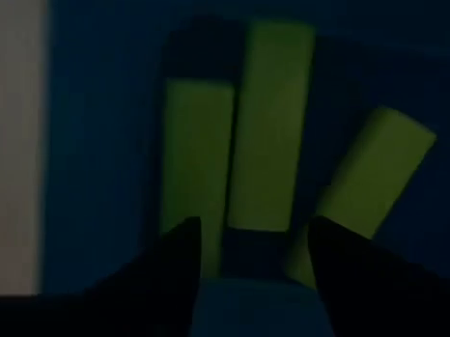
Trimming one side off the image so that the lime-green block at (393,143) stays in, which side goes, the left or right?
left
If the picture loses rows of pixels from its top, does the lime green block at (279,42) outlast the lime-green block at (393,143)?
no
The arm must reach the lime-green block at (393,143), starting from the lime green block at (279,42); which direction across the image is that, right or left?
right
